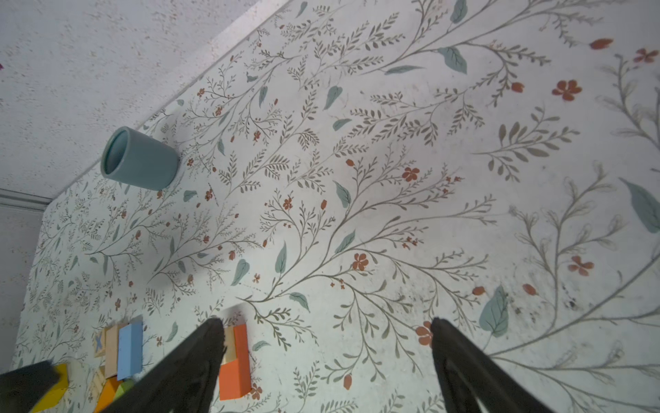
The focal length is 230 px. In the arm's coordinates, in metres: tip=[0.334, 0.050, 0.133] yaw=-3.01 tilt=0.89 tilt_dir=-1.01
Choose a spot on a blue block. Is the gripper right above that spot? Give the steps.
Blue block: at (129, 359)
Spot straight below the gripper: (390, 305)
Error right in the image ≈ -0.348 m
Error up in the image ≈ -0.072 m
Image right, in the arm's axes = (cos(yaw), sin(yaw)) = (cos(-3.01), sin(-3.01)) = (-0.991, -0.131)
Image up, in the arm's axes = (-sin(yaw), cos(yaw)) = (0.131, -0.991)
Move = error right × image right + error up × image up = -0.348 × (-0.991, -0.131) + (-0.072) × (0.131, -0.991) = (0.335, 0.117) m
Goal = tip + move = (0.334, 0.050) + (0.335, 0.117) = (0.669, 0.167) m
Length of the move = √(0.335² + 0.117²) = 0.355 m
Lined up (within 0.02 m)? 0.355 ≥ 0.02, so no
